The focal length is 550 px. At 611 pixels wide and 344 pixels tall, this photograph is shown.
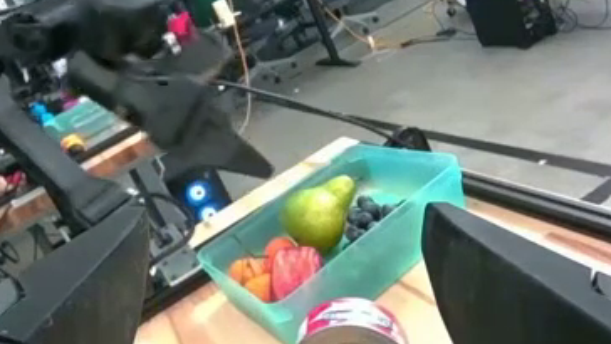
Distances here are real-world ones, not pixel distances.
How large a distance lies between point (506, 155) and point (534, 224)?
200.4cm

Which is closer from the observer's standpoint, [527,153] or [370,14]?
[527,153]

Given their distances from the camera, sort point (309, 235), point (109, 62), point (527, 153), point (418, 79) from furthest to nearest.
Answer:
point (418, 79)
point (527, 153)
point (309, 235)
point (109, 62)

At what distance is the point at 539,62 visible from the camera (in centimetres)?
314.0

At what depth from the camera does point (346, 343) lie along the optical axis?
1.292 ft

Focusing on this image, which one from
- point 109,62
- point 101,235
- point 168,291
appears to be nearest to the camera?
point 101,235

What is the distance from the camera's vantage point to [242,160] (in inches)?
17.76

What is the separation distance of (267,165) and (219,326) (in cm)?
22.9

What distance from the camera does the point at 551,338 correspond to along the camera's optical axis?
0.245 ft

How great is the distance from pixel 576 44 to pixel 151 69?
3.22m

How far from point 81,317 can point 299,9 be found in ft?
16.35

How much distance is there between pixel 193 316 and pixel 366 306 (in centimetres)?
29.4

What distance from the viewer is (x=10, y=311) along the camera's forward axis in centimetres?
6.3

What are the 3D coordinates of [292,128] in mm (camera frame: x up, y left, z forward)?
(312, 98, 3866)

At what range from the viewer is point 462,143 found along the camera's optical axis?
2.69 m

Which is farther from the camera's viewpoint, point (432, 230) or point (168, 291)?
point (168, 291)

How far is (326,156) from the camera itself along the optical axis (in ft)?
2.95

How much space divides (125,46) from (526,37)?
337.6 centimetres

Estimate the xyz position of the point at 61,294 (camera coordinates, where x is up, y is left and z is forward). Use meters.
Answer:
(-0.016, 0.031, 0.068)

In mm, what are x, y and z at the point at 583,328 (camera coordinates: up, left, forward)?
(-18, -32, 69)

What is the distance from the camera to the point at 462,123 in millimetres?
2877

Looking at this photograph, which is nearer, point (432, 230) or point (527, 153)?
point (432, 230)

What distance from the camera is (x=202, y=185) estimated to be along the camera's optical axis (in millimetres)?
2367
